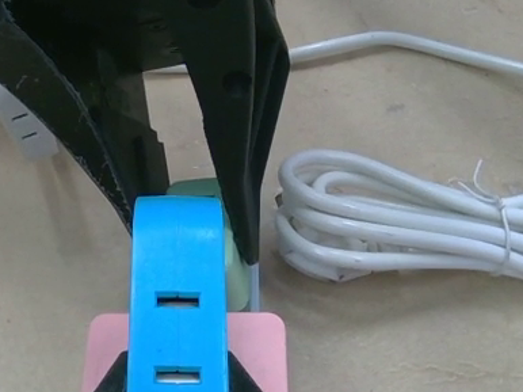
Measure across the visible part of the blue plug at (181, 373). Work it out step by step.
Physical size ≈ 1.7 cm
Edges: (126, 373), (228, 373)
Apparent size = 228 − 126 = 102 px
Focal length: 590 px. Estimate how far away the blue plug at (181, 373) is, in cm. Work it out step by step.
Distance = focal length × physical size / apparent size = 590 × 1.7 / 102 = 9.8 cm
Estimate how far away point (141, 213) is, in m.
0.108
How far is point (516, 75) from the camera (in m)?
0.320
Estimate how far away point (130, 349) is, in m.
0.097
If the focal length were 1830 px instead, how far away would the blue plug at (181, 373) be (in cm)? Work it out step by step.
Distance = focal length × physical size / apparent size = 1830 × 1.7 / 102 = 30.5 cm
